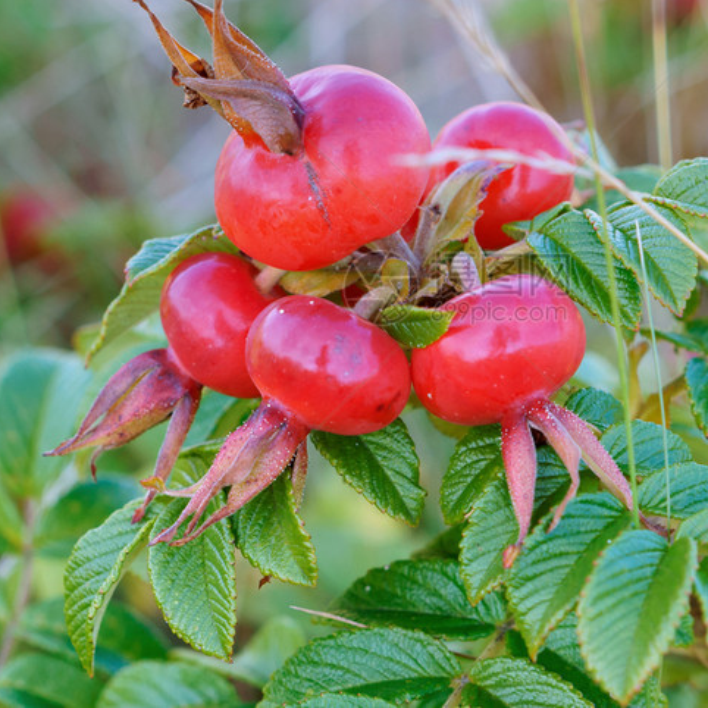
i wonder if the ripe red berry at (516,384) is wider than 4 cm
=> no
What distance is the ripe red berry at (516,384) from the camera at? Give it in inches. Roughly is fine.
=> 6 in
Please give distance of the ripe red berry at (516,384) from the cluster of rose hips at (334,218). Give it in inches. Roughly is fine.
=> 1 in
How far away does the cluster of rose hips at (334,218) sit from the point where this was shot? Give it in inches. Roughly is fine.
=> 6 in
